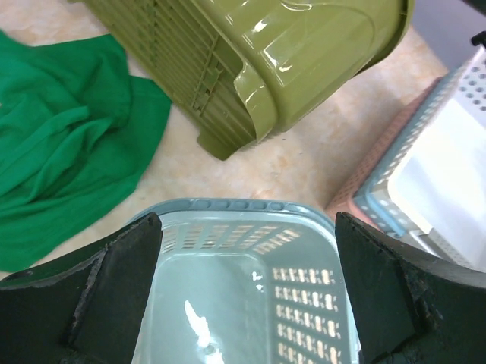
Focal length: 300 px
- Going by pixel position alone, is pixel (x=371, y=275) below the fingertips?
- Yes.
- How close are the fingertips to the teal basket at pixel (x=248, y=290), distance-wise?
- 271 mm.
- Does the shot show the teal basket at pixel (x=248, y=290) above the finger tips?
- No.
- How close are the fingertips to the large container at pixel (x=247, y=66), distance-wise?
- 122 mm.
